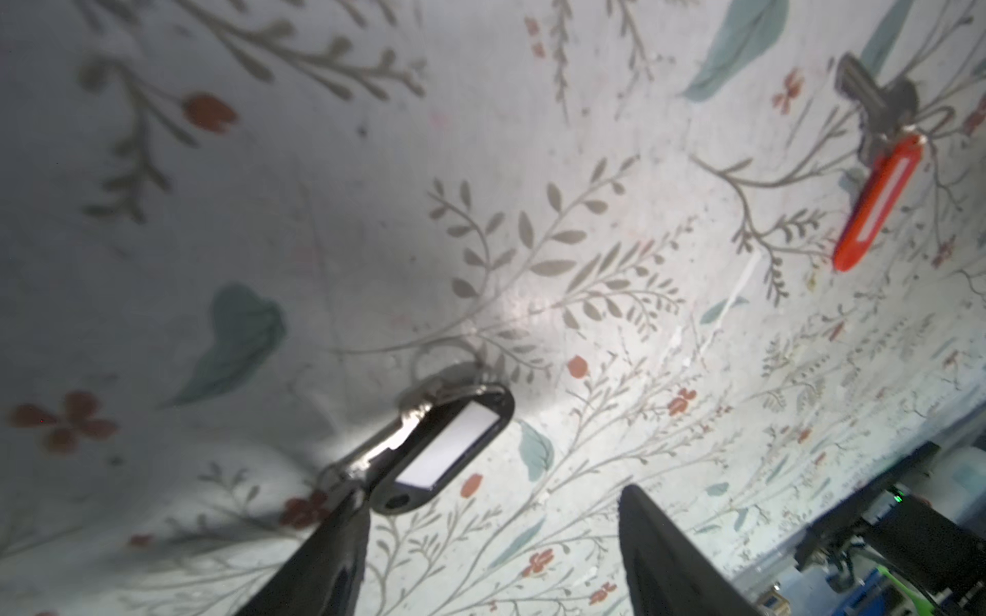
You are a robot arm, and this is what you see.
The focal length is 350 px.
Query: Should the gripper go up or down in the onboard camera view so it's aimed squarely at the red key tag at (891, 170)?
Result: Up.
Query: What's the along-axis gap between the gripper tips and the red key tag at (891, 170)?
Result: 6.9 cm.
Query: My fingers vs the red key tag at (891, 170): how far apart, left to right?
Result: Right by 14.5 cm.
